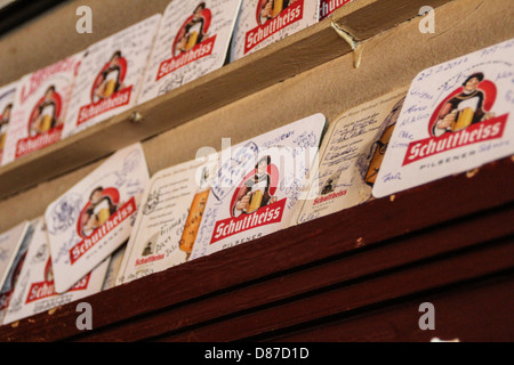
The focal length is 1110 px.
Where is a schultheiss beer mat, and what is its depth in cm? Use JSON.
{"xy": [95, 216], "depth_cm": 80.6}
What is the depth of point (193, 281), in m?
0.637
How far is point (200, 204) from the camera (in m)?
0.730
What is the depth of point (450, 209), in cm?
55.3
